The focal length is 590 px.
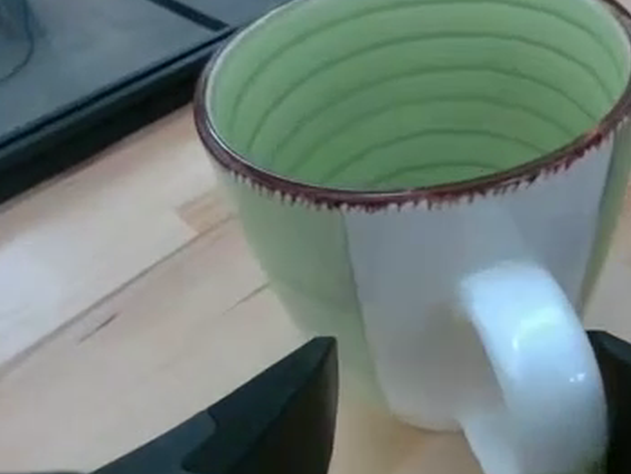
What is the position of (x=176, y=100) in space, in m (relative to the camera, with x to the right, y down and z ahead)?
(-0.073, -0.073, 0.329)

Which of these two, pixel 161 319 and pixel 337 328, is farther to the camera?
pixel 161 319

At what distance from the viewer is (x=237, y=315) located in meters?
0.216

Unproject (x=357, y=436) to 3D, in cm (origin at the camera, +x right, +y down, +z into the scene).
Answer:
(1.3, 5.9, 17.2)

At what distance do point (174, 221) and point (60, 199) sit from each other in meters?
0.064

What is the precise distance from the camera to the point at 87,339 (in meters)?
0.224

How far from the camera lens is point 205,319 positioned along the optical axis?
0.218 metres

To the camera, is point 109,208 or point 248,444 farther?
point 109,208

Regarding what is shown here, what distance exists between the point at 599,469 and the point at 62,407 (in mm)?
176

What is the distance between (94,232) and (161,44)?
238.1 cm

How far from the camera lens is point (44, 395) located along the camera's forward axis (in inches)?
8.25

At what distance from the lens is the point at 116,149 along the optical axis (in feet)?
1.027

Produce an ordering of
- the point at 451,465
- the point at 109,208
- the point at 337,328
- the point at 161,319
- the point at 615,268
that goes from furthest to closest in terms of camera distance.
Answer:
the point at 109,208, the point at 161,319, the point at 615,268, the point at 451,465, the point at 337,328

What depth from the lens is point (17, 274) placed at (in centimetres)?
25.8

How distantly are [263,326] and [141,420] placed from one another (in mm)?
48

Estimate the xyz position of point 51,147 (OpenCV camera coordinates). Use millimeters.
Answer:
(-125, -43, 302)

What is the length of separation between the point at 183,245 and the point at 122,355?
5.4cm

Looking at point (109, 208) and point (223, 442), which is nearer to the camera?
point (223, 442)

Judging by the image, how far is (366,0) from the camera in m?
0.147

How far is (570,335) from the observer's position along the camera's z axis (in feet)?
0.265

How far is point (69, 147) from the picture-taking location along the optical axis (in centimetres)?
30.6

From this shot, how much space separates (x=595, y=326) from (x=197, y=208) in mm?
170

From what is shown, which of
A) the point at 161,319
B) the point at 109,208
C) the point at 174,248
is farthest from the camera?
the point at 109,208
